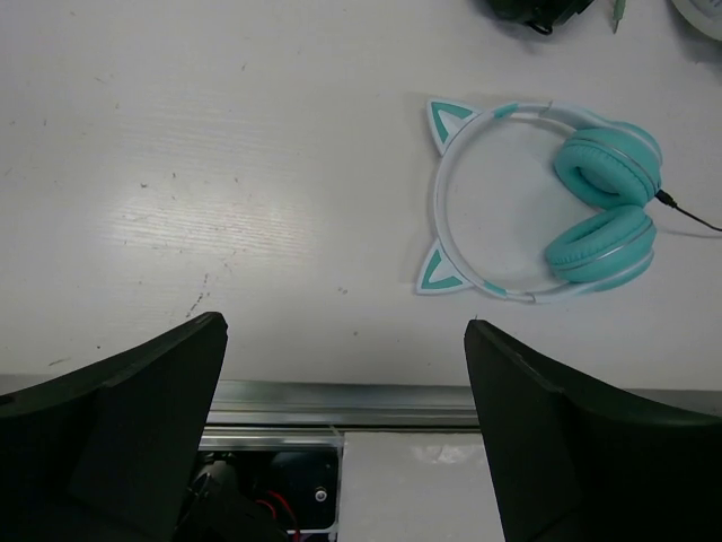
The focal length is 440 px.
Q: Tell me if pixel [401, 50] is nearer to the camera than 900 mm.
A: Yes.
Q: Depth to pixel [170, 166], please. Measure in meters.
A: 0.370
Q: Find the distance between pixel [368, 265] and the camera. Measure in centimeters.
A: 39.9
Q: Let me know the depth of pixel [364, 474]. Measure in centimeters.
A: 39.7
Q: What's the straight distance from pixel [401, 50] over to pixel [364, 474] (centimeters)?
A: 38.6
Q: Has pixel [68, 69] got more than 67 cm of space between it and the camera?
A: No.
